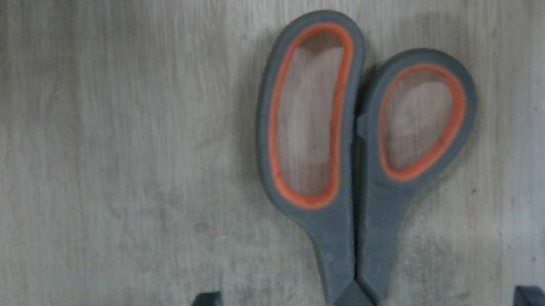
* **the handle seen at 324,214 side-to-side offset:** Left: 0.6 inches
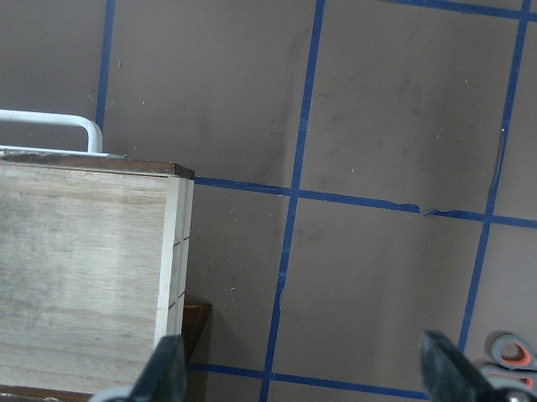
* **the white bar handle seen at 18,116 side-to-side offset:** Left: 9.2 inches
